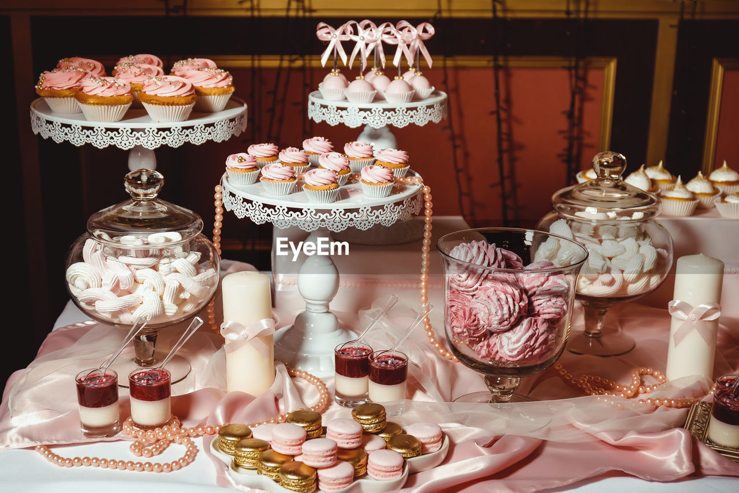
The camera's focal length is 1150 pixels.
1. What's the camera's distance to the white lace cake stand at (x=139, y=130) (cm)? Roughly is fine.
Roughly 176 cm.
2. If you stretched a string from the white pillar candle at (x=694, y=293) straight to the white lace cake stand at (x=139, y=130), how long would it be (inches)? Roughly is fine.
The distance is about 34 in.
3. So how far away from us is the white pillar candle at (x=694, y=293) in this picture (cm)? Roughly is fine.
Around 146 cm.
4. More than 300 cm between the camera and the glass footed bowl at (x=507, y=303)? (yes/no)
no
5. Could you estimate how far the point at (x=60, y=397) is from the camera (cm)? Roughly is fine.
Approximately 143 cm.
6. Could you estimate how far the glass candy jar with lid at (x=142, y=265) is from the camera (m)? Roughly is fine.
1.41 m.
